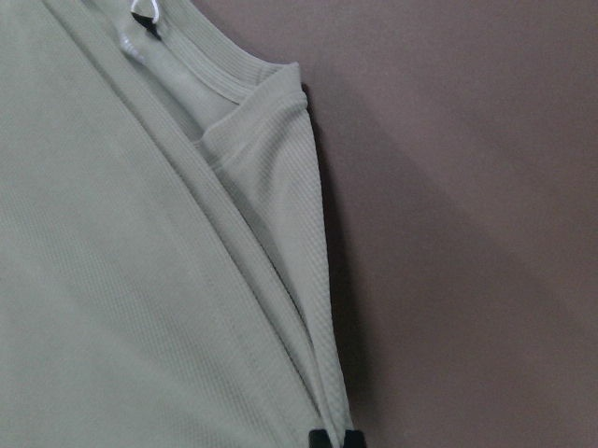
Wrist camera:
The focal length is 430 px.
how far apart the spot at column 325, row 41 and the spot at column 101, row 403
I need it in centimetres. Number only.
23.1
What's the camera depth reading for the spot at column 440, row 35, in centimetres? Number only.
20.8
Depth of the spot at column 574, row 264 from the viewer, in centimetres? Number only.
19.1
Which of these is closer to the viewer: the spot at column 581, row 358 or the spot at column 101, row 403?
spot at column 581, row 358
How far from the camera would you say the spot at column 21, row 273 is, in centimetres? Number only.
26.2
